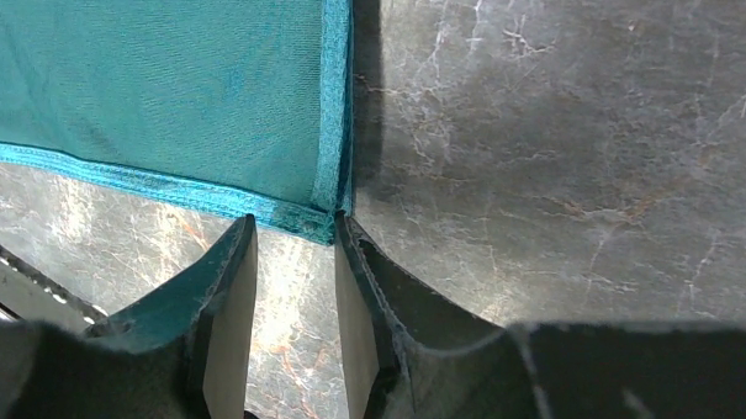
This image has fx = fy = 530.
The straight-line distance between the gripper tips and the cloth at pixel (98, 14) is 10 cm.
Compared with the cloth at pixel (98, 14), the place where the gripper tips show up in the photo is lower.
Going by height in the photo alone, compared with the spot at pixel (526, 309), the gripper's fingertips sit higher.
